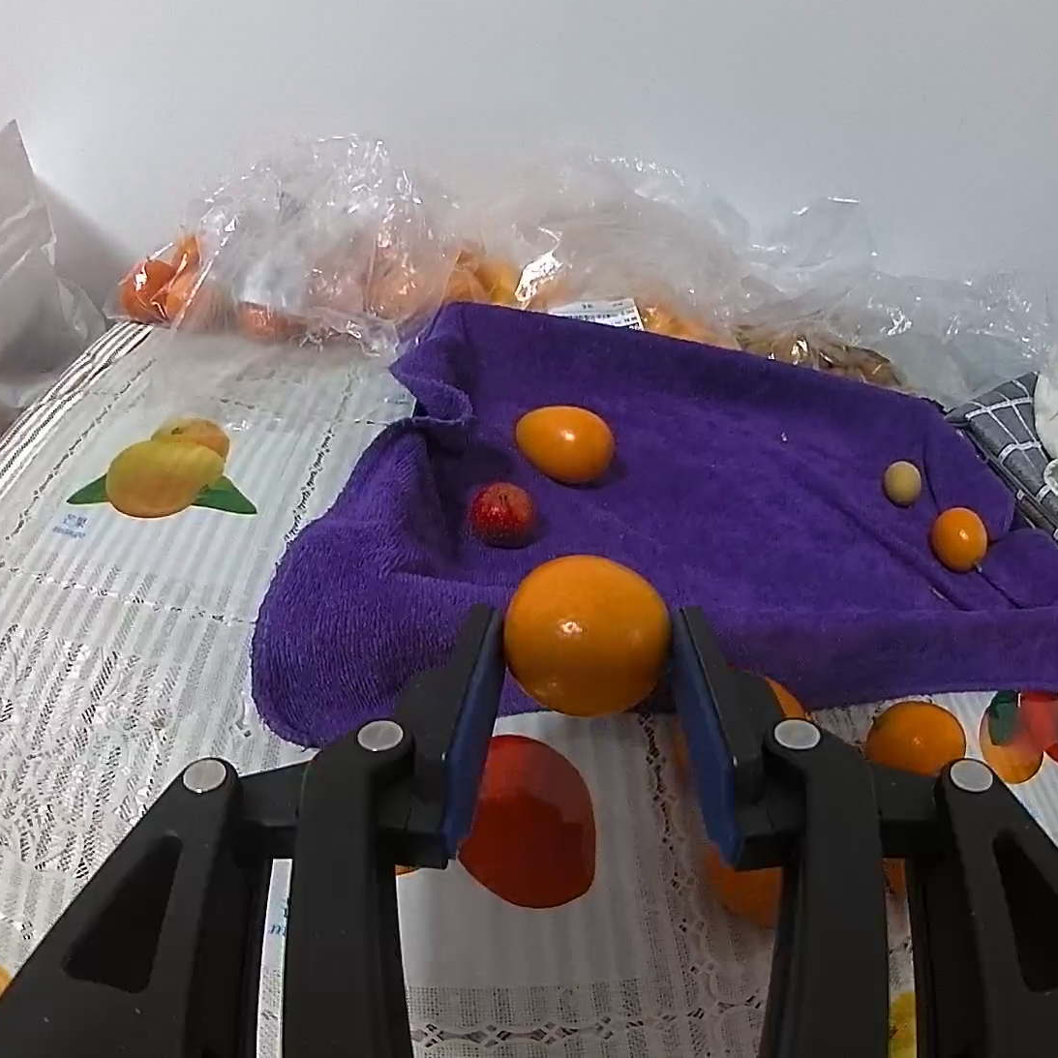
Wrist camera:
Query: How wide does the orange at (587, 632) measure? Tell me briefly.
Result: 3.1cm, roughly.
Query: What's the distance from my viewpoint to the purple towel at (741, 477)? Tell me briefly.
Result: Approximately 29.1cm.
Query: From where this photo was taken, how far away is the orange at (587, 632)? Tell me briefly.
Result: About 10.5cm.
